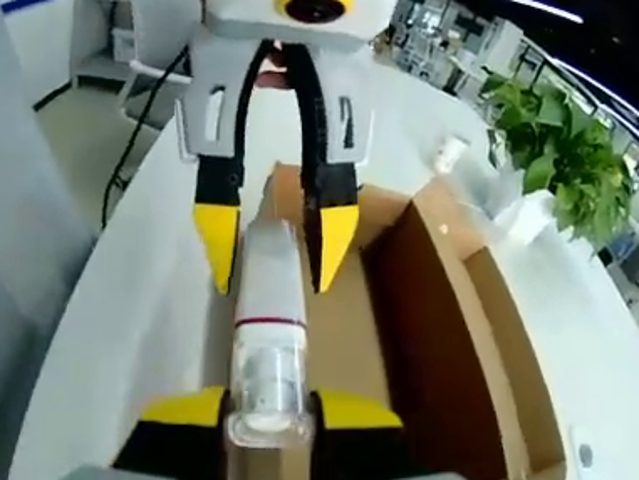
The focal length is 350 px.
* **depth of the potted plant @ <567, 146>:** 47.6 centimetres.
* **the potted plant @ <567, 146> ↔ the roll @ <269, 321> distance:** 59.4 centimetres.
* **proximity winner the spot at <203, 205> vs the roll @ <269, 321>:** The roll @ <269, 321>.
* **the spot at <423, 276> or the box @ <458, 331> in front:** The box @ <458, 331>.
* **sensor-to-spot at <108, 398> distance:** 19.4 centimetres.
* **the spot at <103, 150> distance from viewpoint:** 148.7 centimetres.
